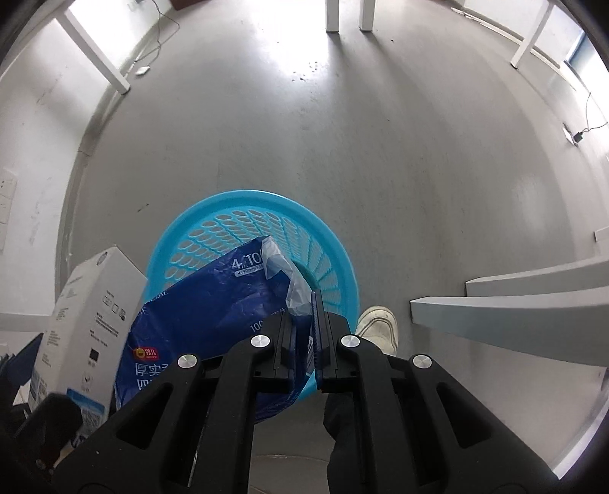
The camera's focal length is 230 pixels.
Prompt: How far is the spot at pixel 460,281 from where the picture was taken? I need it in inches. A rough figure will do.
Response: 18 inches

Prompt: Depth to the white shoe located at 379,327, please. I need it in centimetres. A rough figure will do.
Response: 42 centimetres

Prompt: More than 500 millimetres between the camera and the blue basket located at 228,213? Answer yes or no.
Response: No

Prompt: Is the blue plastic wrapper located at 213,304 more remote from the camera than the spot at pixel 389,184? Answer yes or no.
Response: No

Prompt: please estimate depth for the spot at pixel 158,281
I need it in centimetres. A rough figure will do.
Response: 27 centimetres

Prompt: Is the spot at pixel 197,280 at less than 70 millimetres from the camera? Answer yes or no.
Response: No

